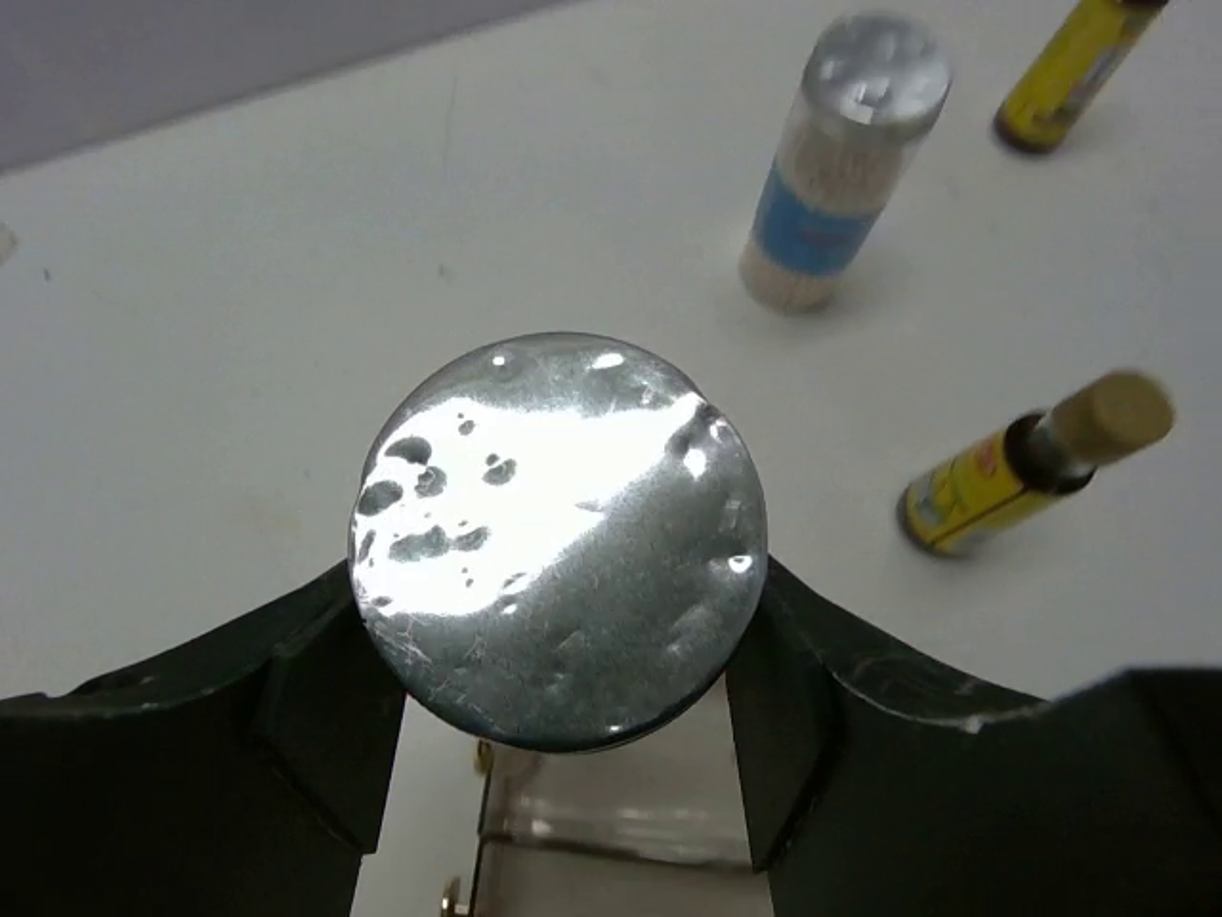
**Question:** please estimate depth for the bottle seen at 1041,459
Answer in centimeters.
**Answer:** I'd say 28.6 centimeters.

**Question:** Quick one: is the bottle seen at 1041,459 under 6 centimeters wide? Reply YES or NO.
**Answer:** YES

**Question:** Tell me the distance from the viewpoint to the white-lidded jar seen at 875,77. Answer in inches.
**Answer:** I'd estimate 11.9 inches.

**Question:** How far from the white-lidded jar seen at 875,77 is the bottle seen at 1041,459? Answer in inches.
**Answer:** Best guess: 6.5 inches.

